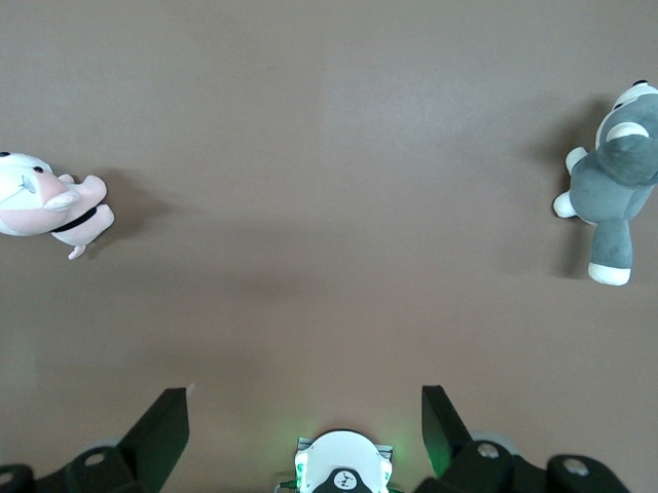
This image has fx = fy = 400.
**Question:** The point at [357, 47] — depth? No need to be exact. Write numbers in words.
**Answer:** twenty-four inches

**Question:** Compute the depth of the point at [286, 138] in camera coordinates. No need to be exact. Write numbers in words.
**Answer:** twenty-six inches

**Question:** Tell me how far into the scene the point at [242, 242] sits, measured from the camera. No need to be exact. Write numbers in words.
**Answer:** twenty-seven inches

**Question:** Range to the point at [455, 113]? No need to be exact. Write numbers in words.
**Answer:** twenty-five inches

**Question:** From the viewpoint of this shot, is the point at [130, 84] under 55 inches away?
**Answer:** yes

